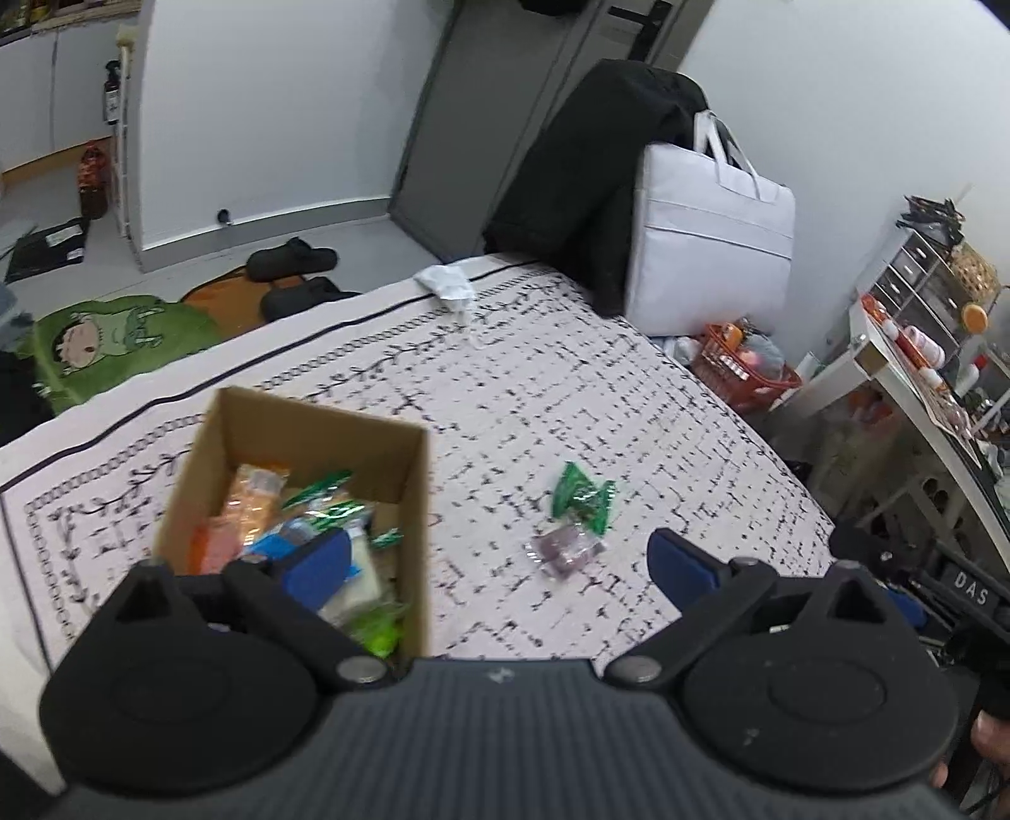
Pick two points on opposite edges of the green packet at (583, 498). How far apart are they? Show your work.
Real size ≈ 5.5 cm
Edge pixels: (555, 487), (610, 508)
Apparent size = √((610 - 555)² + (508 - 487)²) = 59 px
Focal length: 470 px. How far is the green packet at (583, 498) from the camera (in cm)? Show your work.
Depth = focal length · real size / apparent size = 470 · 5.5 / 59 = 43.8 cm
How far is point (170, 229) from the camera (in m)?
1.032
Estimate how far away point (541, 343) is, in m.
0.574
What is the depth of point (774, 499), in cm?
53.3
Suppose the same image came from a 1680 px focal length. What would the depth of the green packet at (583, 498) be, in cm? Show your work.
Depth = focal length · real size / apparent size = 1680 · 5.5 / 59 = 156.6 cm
